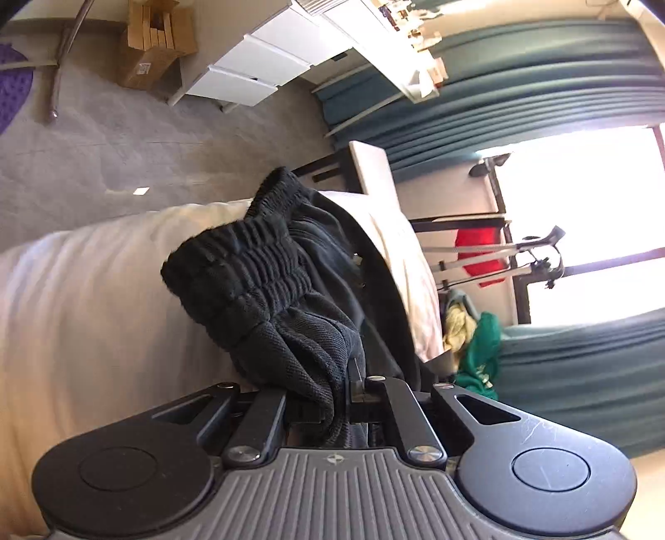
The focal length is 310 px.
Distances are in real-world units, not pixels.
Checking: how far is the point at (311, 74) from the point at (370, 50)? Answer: 86 centimetres
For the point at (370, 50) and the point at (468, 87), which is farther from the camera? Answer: The point at (468, 87)
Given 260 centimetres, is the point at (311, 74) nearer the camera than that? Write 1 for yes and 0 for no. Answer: 1
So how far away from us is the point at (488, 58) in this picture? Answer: 129 centimetres
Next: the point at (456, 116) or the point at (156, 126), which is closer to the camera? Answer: The point at (156, 126)
